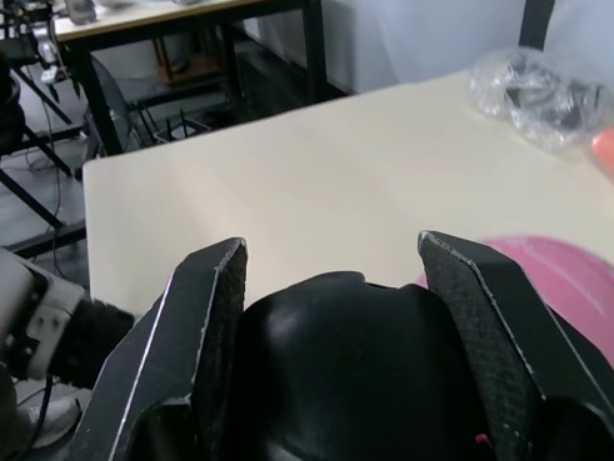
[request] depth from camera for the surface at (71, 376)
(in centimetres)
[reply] 32.6
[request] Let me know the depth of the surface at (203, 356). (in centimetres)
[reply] 6.4
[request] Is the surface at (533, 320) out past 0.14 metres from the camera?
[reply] nope
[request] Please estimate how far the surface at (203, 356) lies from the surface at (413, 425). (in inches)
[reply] 1.2
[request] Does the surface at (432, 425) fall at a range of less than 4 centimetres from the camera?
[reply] nope
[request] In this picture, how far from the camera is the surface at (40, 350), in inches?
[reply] 12.2
